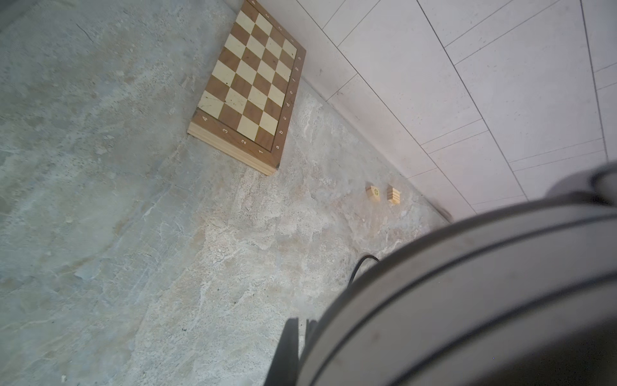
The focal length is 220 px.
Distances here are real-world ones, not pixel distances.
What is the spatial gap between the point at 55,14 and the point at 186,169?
182 mm

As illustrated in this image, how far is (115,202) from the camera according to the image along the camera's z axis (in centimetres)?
21.8

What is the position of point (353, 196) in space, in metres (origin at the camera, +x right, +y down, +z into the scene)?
(0.113, -0.017, 0.446)

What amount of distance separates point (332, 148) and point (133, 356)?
1.323ft

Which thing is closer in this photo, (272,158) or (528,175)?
(272,158)

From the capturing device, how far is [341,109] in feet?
1.62

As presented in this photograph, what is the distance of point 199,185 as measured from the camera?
0.883 ft

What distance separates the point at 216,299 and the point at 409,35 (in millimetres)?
461

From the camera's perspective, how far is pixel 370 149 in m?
0.52

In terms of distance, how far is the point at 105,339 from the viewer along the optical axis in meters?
0.20

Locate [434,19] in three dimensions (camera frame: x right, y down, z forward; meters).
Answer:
(0.204, -0.258, 0.322)

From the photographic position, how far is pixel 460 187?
61.8 cm

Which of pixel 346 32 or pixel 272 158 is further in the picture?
pixel 346 32

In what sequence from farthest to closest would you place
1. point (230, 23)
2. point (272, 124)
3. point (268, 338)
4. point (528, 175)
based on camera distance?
point (528, 175)
point (230, 23)
point (272, 124)
point (268, 338)

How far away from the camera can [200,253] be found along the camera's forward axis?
256 millimetres

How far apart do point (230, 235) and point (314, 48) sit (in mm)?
348

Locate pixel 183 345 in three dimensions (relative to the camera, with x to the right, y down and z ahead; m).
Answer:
(-0.122, 0.139, 0.229)

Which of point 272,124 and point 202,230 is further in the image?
point 272,124

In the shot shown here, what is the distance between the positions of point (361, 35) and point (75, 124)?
40.6 centimetres

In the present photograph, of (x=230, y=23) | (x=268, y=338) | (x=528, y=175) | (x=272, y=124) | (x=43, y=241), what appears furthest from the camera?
(x=528, y=175)

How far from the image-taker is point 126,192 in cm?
22.4

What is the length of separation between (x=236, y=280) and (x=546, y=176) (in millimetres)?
718

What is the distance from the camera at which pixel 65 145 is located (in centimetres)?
20.4
